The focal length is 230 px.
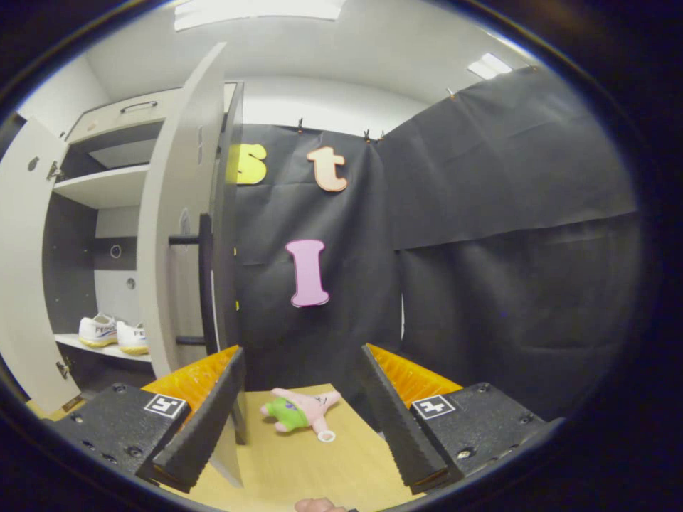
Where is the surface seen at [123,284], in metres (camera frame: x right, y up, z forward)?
(-0.495, -0.072, 0.340)

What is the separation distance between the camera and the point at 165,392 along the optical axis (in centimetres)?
6.1

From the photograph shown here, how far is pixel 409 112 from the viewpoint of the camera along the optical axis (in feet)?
3.553

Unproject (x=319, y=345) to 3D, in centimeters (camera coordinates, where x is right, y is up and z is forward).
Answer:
(-7.0, -36.0, 75.3)

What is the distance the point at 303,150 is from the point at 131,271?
0.757m

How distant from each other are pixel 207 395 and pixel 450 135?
3.799 ft

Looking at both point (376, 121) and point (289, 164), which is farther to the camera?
point (376, 121)

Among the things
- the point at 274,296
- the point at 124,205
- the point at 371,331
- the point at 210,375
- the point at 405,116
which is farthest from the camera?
the point at 405,116

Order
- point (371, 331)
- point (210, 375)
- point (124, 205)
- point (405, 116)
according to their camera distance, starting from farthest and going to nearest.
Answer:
point (405, 116) → point (371, 331) → point (124, 205) → point (210, 375)

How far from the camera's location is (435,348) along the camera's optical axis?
88.3 centimetres

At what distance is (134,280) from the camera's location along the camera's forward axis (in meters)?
0.355

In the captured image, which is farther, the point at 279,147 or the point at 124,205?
the point at 279,147

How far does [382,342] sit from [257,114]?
1198 mm

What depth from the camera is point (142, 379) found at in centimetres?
23.4

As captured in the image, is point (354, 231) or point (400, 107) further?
point (400, 107)

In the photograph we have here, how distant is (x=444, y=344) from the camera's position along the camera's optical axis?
859 mm

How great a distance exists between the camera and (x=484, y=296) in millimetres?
763

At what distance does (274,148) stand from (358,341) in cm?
89.3

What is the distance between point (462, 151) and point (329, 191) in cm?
63.0

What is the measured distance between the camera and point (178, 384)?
7.2 cm

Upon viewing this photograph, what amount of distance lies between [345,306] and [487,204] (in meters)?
0.711

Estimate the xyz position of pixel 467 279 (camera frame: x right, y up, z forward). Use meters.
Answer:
(0.510, -0.102, 0.813)

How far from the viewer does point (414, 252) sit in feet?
3.060
